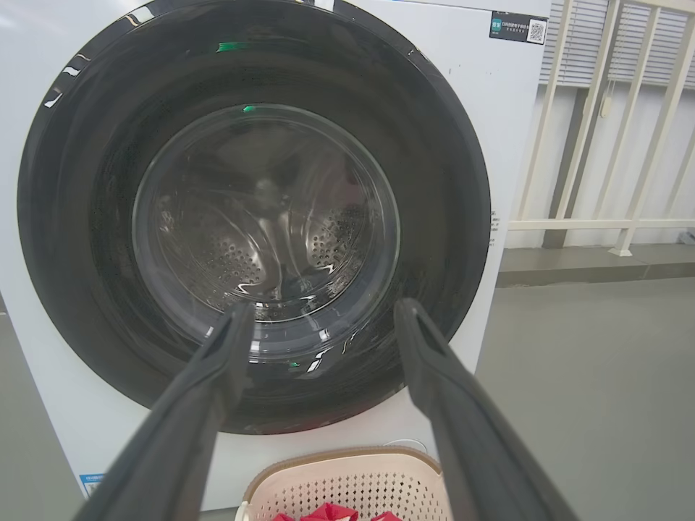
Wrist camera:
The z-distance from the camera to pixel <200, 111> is 32 centimetres.
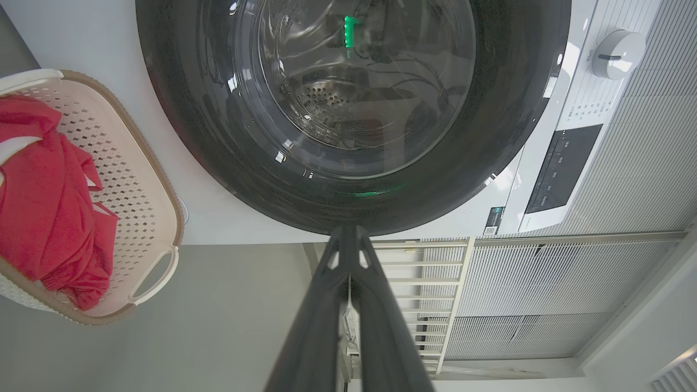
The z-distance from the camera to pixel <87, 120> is 36 centimetres.
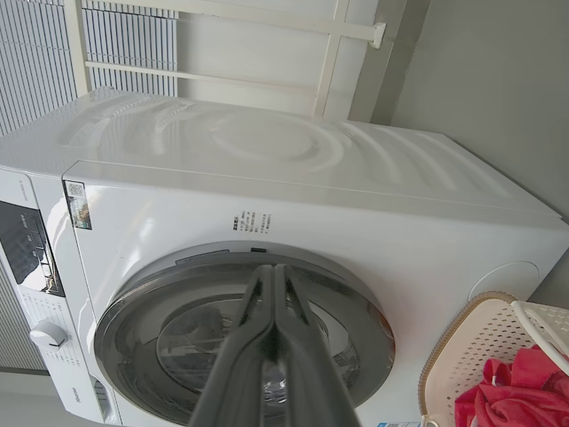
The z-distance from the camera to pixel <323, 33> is 114 centimetres.
